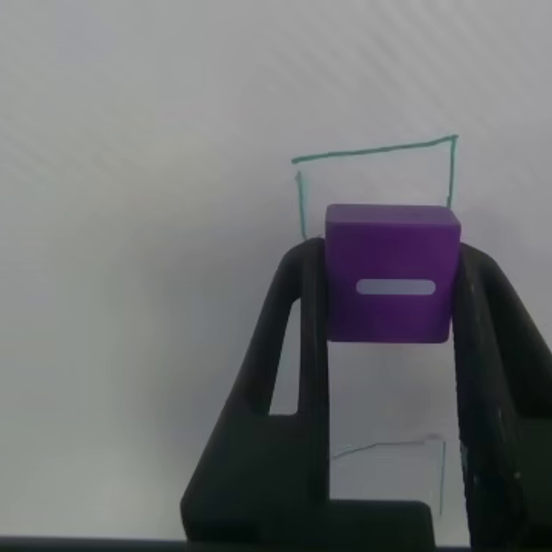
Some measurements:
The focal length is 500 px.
Looking at the purple block, how wide is it?
28 mm

